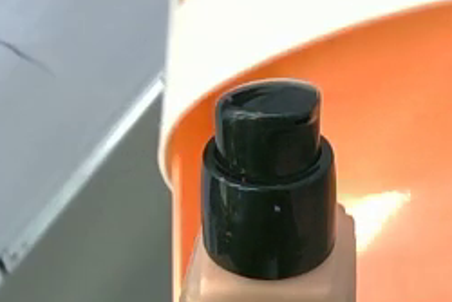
The span of the black cap located at (268, 165) from edge to edge is 21 mm.
Judging from the image, the black cap located at (268, 165) is about 33 mm long.
The black cap located at (268, 165) appears at a camera distance of 112 mm.
